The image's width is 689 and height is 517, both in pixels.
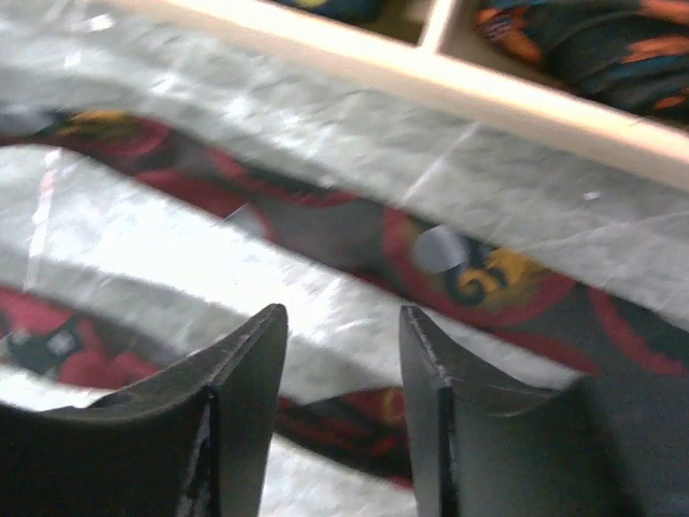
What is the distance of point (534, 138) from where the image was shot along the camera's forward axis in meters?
0.16

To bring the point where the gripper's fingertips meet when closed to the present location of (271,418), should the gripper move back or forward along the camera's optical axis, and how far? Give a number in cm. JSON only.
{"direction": "back", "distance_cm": 3.3}

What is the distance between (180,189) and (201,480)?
0.483ft

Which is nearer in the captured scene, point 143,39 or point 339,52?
point 339,52

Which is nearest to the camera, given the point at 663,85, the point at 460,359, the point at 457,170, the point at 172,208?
the point at 460,359

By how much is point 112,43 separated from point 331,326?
0.473ft

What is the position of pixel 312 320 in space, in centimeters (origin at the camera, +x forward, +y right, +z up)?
(19.3, -1.3, -2.5)

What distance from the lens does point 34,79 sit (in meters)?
0.20

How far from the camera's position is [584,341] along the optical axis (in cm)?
17.2

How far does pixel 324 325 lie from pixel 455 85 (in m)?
0.11

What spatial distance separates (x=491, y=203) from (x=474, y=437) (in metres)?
0.14

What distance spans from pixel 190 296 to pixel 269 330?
0.10m

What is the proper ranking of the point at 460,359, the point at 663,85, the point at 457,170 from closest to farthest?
the point at 460,359, the point at 663,85, the point at 457,170

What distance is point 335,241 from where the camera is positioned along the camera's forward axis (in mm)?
185

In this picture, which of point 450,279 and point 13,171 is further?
point 13,171

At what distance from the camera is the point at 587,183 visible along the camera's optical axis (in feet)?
0.55

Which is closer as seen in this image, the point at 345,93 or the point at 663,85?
the point at 663,85

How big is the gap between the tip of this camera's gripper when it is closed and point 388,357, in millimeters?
49

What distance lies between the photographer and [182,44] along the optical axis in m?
0.18

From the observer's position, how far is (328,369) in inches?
7.68

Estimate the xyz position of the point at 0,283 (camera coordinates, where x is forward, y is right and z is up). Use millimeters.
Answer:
(217, -157, -12)

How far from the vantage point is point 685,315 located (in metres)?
0.17

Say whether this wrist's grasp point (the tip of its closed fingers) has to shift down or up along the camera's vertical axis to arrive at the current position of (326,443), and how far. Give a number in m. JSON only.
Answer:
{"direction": "down", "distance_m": 0.061}

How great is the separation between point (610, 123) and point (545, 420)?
107 mm

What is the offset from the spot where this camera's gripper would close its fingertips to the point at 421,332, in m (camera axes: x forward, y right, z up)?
(-0.037, 0.019, 0.000)

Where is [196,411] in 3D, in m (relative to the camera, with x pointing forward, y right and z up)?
(0.068, -0.021, -0.022)

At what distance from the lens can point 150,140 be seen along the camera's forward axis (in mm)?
192
